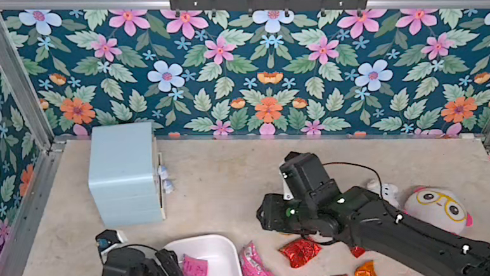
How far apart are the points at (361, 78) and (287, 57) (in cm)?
19.2
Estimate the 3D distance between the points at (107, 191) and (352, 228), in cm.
53.8
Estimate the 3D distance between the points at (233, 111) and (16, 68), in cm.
52.2
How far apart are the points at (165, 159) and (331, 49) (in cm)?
48.3
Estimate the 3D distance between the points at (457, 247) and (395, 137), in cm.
76.4
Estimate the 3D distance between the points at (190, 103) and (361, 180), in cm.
46.7
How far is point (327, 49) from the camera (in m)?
1.069
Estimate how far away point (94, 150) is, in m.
0.986
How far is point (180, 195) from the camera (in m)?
1.113
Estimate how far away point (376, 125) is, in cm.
123.2
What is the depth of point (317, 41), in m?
1.052
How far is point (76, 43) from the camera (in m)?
1.047
